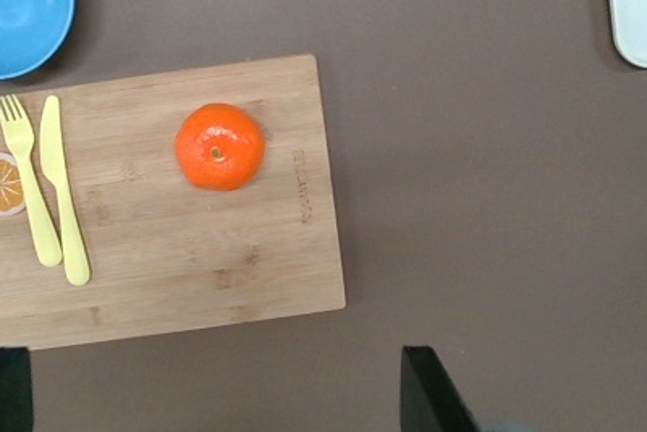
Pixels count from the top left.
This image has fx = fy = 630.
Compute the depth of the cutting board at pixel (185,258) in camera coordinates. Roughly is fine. 574 mm
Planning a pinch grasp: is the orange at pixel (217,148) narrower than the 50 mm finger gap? no
